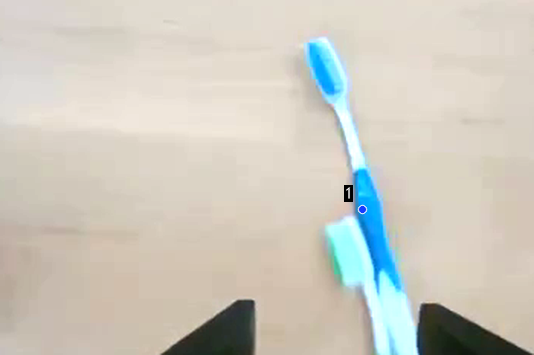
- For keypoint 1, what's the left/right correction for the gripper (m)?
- 0.024 m right
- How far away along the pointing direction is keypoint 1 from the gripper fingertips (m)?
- 0.130 m
